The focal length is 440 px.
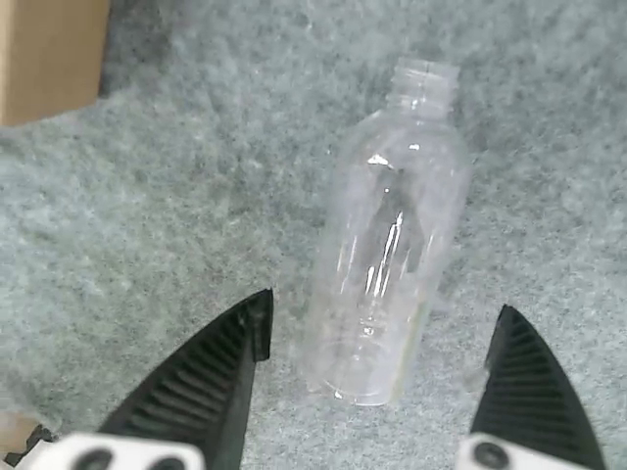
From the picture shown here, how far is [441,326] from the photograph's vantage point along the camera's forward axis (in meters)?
0.191

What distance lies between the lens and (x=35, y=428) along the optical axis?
8.04 inches

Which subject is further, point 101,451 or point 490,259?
point 490,259

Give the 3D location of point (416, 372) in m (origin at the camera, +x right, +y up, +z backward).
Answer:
(0.043, -0.062, -0.201)

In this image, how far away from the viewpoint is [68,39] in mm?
121

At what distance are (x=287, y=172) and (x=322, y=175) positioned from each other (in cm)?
1.3

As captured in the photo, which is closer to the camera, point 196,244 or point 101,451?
point 101,451

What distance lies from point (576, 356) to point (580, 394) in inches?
0.89

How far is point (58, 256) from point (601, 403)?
9.78 inches

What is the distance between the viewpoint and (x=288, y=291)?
0.595ft

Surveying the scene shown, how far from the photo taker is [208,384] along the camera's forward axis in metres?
0.094

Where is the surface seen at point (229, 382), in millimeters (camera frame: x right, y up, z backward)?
(-20, -32, -96)

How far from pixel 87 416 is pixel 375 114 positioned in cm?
18.4

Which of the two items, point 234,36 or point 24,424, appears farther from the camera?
point 24,424

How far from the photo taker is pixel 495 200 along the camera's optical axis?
170 millimetres

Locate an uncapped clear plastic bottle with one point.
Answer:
(392, 244)

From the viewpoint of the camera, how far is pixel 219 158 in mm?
159

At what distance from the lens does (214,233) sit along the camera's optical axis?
6.71 inches
